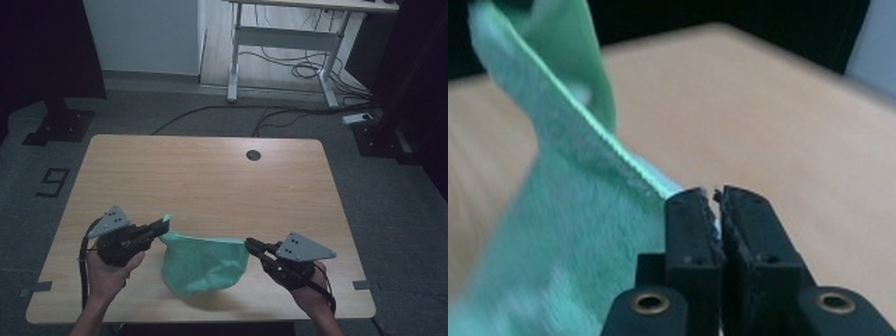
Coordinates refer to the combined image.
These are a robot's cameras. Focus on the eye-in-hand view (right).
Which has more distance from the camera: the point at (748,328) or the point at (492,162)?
The point at (492,162) is the more distant one.

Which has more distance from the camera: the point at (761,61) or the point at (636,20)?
The point at (636,20) is the more distant one.

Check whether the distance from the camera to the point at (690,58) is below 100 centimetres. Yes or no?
yes

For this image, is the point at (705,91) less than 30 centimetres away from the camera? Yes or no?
no

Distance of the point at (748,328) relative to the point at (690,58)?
The distance is about 62.6 centimetres.

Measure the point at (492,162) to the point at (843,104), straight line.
My estimate is 42.1 centimetres.

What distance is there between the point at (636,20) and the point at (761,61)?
Roughly 96.8 centimetres in a straight line.

